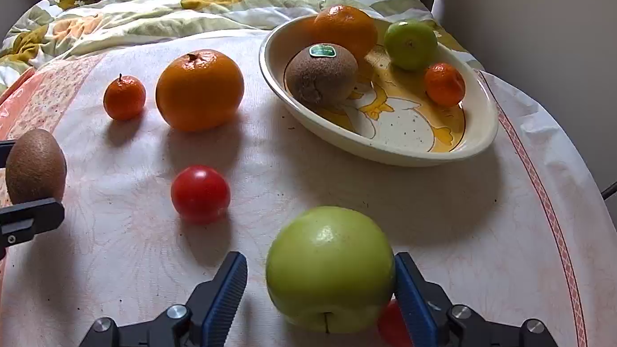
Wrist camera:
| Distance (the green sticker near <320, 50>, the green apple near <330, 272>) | 146 millimeters |
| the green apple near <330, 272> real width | 48 millimeters |
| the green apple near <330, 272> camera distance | 88 millimeters |
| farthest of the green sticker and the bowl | the bowl |
